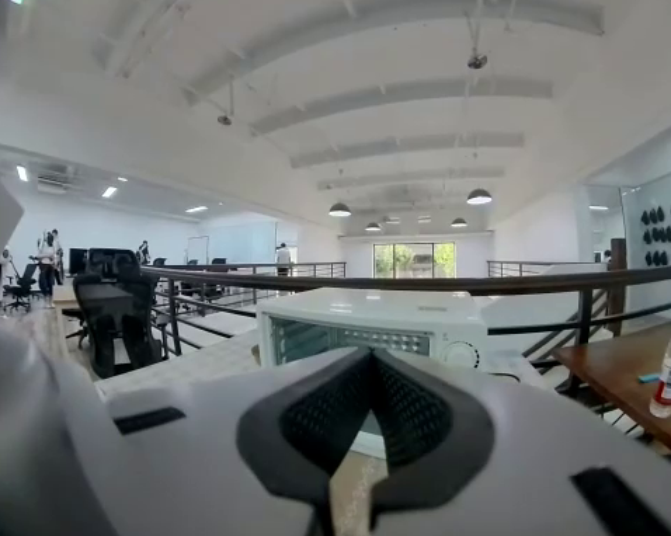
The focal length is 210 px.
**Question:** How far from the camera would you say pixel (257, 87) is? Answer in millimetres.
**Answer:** Around 2608mm.

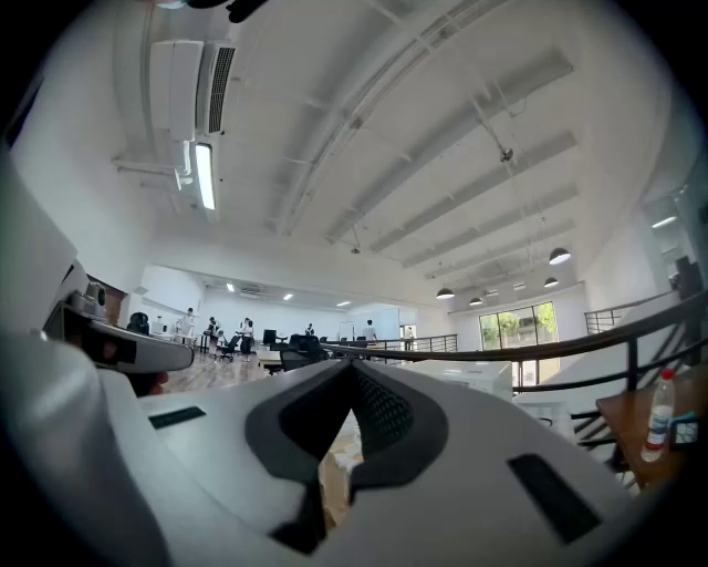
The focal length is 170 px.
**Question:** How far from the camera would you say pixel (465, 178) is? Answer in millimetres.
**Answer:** Around 2509mm.

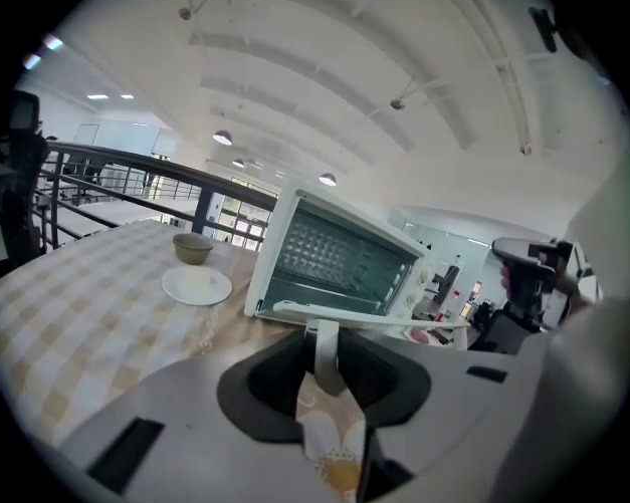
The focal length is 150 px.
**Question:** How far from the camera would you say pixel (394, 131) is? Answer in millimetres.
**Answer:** Around 2683mm.

